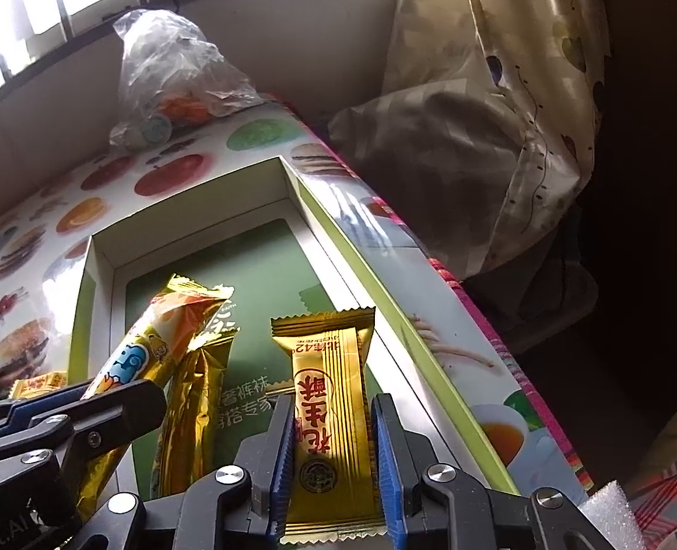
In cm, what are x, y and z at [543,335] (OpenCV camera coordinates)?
(35.6, 9.6, 54.3)

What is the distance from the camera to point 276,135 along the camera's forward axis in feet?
1.191

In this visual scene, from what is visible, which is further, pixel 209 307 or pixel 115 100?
pixel 115 100

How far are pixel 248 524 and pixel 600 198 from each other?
708 millimetres

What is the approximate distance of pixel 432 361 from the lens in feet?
0.368

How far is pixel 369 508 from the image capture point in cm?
8.8

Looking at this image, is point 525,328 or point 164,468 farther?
point 525,328

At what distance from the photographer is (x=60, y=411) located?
3.03 inches

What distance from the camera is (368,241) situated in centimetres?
21.8

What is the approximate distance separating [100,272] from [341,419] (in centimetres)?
19.4

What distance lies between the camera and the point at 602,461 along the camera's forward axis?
47.1 cm

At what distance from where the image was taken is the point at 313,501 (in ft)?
0.293

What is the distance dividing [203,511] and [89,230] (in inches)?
13.25

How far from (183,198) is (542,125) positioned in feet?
1.445

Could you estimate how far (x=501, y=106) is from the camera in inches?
17.44

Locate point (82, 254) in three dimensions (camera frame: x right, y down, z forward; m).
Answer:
(-0.229, -0.025, 0.263)

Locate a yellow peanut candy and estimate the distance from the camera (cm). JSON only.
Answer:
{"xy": [331, 417], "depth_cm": 10.2}

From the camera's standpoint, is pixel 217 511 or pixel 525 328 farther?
pixel 525 328
